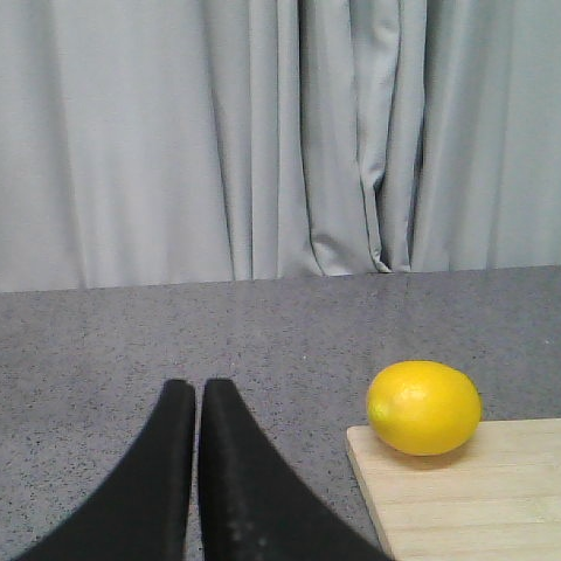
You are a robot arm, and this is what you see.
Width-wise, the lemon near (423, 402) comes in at 7.5 centimeters.
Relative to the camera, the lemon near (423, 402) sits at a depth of 38.6 centimeters.
